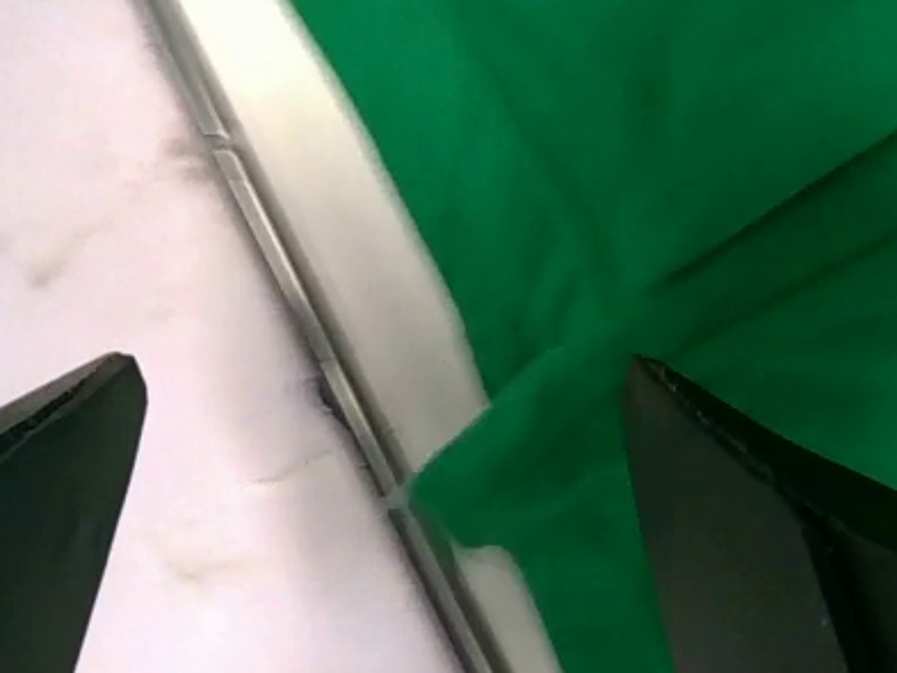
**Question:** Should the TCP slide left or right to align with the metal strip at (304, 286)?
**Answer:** left

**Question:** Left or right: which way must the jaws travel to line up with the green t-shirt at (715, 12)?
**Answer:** right

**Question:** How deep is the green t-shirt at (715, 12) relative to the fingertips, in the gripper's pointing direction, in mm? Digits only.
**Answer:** 45

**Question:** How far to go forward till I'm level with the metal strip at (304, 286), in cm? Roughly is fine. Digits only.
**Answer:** 5

